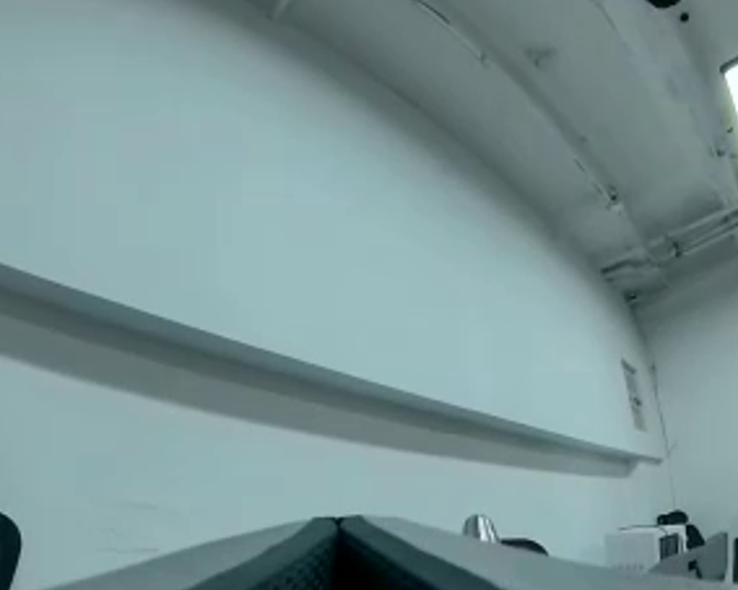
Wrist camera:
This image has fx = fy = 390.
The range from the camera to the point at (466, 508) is 1.42 meters.
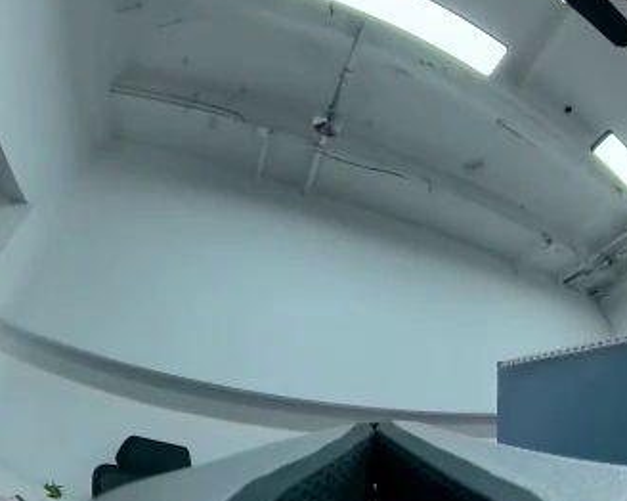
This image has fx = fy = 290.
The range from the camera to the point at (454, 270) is 2.35 meters.
